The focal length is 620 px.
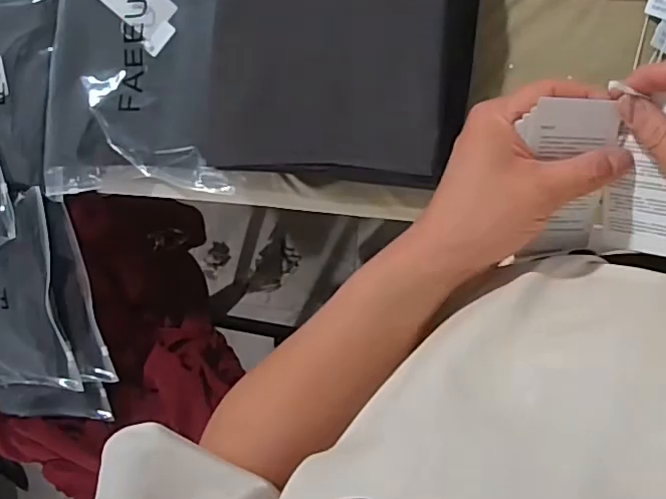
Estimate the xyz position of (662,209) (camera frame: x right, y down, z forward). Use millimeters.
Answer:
(192, -25, 329)

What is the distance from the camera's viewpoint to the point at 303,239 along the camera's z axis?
1592 millimetres

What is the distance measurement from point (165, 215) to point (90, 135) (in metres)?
0.293

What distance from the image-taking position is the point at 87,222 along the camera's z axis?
2.768ft

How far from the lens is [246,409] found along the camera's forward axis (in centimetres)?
40.6

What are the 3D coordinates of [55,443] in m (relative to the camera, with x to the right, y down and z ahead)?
(-0.467, 0.290, 0.898)

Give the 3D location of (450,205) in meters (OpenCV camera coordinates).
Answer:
(0.066, -0.025, 0.346)

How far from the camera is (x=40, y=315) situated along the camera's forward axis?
802mm

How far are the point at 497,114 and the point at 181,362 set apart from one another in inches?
26.96

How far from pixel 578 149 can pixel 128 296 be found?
73.7 centimetres

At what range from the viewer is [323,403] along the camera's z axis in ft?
1.246

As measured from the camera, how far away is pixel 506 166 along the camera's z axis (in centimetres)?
33.0

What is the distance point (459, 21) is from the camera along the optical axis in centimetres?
58.9

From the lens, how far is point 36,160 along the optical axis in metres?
0.761

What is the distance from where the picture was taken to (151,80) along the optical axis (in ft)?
2.330
